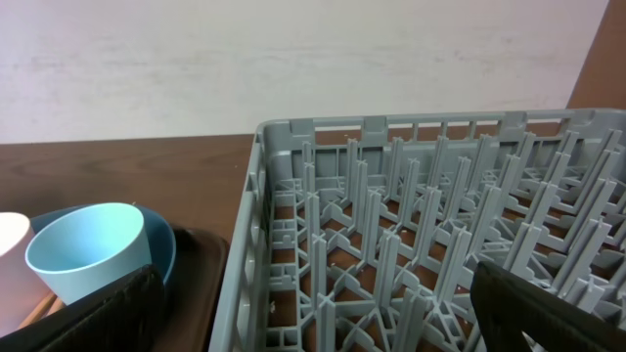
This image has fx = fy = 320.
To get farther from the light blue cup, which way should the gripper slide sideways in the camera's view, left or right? Right
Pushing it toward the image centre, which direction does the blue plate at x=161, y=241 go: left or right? Right
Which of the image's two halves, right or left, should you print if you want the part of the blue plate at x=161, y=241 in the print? Left
